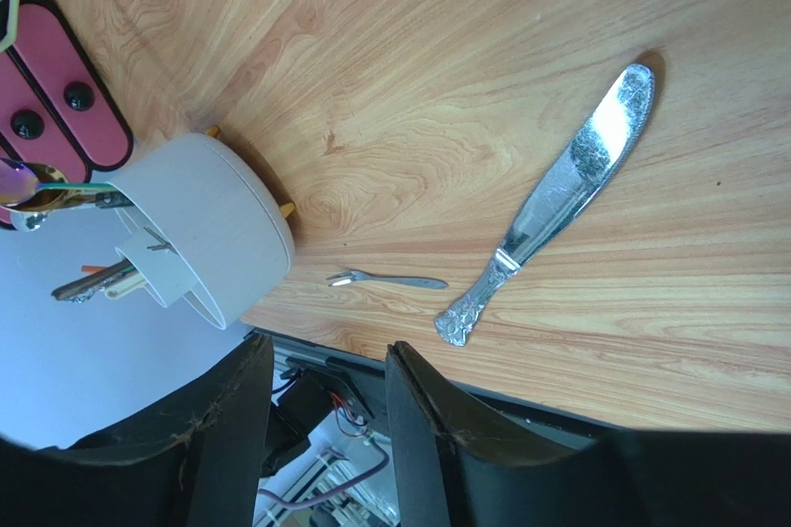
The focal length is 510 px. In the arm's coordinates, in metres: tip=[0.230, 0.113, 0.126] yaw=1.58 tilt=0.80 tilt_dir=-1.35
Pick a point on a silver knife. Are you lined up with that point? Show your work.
Silver knife: pixel (589, 162)
Where the gripper would land if lowered vertically: (546, 139)
Gap right in the picture: about 0.018 m
Gap up in the picture: about 0.005 m (measured in the arm's xy plane; from this camera angle, the point appears below the landing spot)
Picture right, in the arm's axes = (cos(yaw), sin(yaw)) = (cos(1.58), sin(1.58)) = (-0.009, 1.000)
Picture up, in the arm's axes = (-sin(yaw), cos(yaw)) = (-1.000, -0.009)
Move = gap right * picture right + gap up * picture up = 0.018 * (-0.009, 1.000) + 0.005 * (-1.000, -0.009) = (-0.005, 0.018) m
Target = tip + move = (0.230, 0.113) + (-0.005, 0.018) = (0.225, 0.131) m
Distance to move = sqrt((-0.005)^2 + 0.018^2) = 0.019 m
Lined up (within 0.02 m)? 0.019 < 0.02, so yes
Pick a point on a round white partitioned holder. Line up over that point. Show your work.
Round white partitioned holder: pixel (200, 198)
Where the gripper would land if lowered vertically: (546, 139)
Gap right in the picture: about -0.185 m
Gap up in the picture: about -0.135 m
Picture right, in the arm's axes = (cos(yaw), sin(yaw)) = (cos(1.58), sin(1.58)) = (-0.009, 1.000)
Picture up, in the arm's axes = (-sin(yaw), cos(yaw)) = (-1.000, -0.009)
Move = gap right * picture right + gap up * picture up = -0.185 * (-0.009, 1.000) + (-0.135) * (-1.000, -0.009) = (0.137, -0.184) m
Target = tip + move = (0.230, 0.113) + (0.137, -0.184) = (0.367, -0.071) m
Distance to move = sqrt(0.137^2 + (-0.184)^2) = 0.229 m
Already lined up (within 0.02 m)? 0.229 >= 0.02, so no
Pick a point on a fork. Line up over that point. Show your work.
Fork: pixel (347, 276)
Where the gripper would land if lowered vertically: (546, 139)
Gap right in the picture: about -0.096 m
Gap up in the picture: about -0.205 m
Picture right, in the arm's axes = (cos(yaw), sin(yaw)) = (cos(1.58), sin(1.58)) = (-0.009, 1.000)
Picture up, in the arm's axes = (-sin(yaw), cos(yaw)) = (-1.000, -0.009)
Move = gap right * picture right + gap up * picture up = -0.096 * (-0.009, 1.000) + (-0.205) * (-1.000, -0.009) = (0.206, -0.094) m
Target = tip + move = (0.230, 0.113) + (0.206, -0.094) = (0.436, 0.019) m
Distance to move = sqrt(0.206^2 + (-0.094)^2) = 0.226 m
Already lined up (within 0.02 m)? 0.226 >= 0.02, so no
